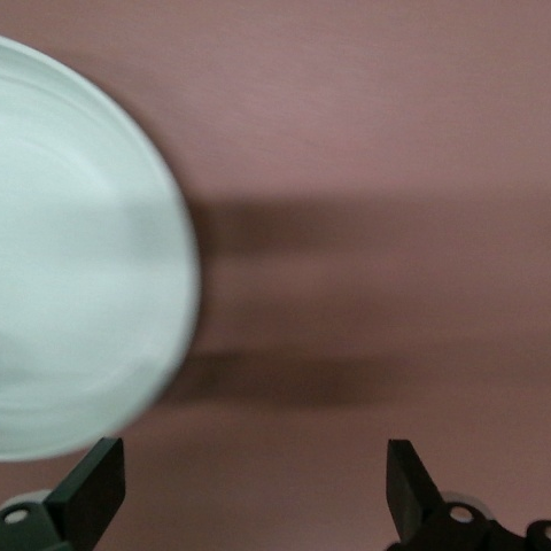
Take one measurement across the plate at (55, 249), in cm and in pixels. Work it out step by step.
Physical size ≈ 18.8 cm
Edges: (56, 62), (56, 454)
Apparent size = 454 - 62 = 392 px
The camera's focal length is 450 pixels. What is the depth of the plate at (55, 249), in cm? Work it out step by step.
Distance = focal length × physical size / apparent size = 450 × 18.8 / 392 = 21.6 cm
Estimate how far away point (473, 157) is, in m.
0.217
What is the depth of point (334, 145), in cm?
21.3
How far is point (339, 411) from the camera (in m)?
0.251
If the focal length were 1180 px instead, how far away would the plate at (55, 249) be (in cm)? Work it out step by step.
Distance = focal length × physical size / apparent size = 1180 × 18.8 / 392 = 56.6 cm
